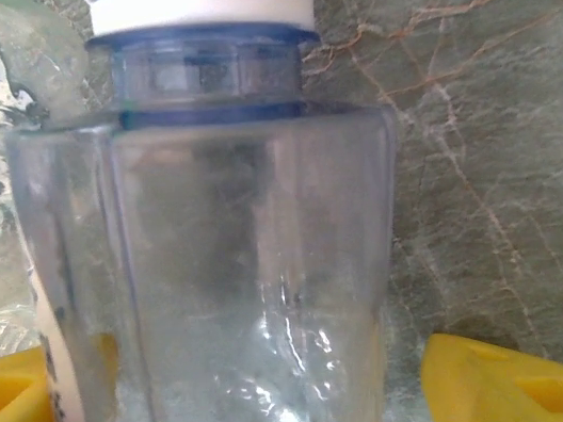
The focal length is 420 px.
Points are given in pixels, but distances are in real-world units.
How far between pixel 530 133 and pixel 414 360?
54 mm

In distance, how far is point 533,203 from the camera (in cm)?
7.7

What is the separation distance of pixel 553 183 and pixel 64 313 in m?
0.081

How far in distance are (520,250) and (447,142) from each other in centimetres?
2.5

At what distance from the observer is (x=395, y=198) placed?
0.278ft

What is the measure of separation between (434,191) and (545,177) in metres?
0.019

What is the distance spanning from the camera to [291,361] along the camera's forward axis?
0.194ft

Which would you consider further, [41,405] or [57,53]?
[57,53]

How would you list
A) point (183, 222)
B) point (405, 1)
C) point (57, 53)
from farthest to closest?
point (57, 53) → point (405, 1) → point (183, 222)

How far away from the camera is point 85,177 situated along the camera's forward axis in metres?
0.047

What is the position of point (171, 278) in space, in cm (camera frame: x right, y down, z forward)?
(-1.4, 0.8, 5.2)

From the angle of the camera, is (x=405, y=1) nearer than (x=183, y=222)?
No

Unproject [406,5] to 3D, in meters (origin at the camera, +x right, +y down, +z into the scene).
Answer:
(0.022, -0.037, 0.074)

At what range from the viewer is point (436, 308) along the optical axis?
0.089 m

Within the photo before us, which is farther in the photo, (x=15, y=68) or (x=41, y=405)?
(x=15, y=68)

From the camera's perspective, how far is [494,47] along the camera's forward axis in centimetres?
7.1

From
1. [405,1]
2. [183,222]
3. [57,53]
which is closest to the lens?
[183,222]

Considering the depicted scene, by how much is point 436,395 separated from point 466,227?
3.7cm

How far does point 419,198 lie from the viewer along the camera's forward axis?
3.28 inches

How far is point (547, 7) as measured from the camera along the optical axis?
67 millimetres

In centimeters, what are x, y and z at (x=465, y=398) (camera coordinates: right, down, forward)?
(3.3, 3.4, 7.7)

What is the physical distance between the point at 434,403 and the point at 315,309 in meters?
0.051

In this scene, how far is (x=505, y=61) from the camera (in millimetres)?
71
